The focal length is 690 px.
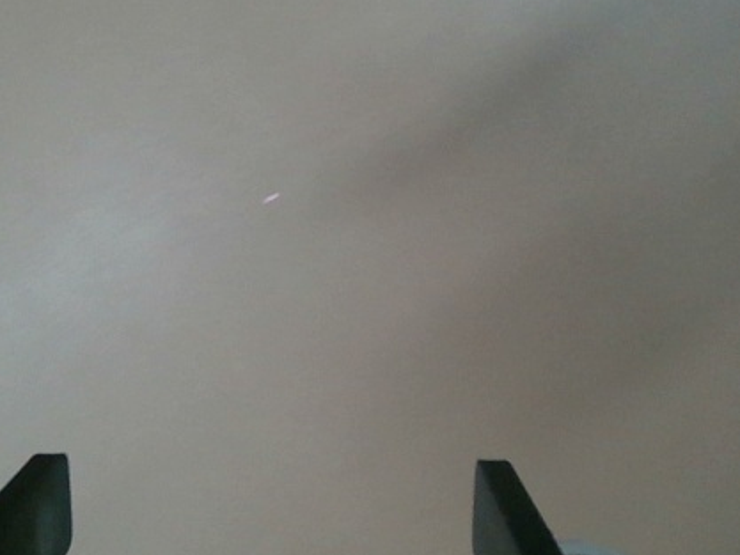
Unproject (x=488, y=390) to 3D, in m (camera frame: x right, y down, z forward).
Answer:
(0.093, 0.089, 0.559)

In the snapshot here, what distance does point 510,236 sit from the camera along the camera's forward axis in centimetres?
53.6

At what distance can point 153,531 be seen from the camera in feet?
1.816

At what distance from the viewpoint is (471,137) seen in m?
0.518

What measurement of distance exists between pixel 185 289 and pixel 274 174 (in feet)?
0.365

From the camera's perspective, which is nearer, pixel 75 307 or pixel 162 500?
pixel 75 307

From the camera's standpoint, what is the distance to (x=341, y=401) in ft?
1.798

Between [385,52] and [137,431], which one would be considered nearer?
[385,52]

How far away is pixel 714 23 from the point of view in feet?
1.707

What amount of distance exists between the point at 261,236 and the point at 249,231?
0.40 inches

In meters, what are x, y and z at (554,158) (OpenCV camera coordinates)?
(0.139, -0.091, 0.528)

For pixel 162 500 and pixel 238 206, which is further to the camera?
pixel 162 500

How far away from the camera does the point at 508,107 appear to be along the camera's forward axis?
51.6 cm

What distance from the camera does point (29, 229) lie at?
49.6 centimetres

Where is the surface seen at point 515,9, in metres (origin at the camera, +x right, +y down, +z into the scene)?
(0.107, -0.197, 0.503)

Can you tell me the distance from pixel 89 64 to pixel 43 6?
0.052m

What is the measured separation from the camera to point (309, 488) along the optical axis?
560 mm

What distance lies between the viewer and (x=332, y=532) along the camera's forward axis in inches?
22.41

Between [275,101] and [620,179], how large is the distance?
0.880 feet

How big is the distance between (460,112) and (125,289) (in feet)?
0.940

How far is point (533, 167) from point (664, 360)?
190mm
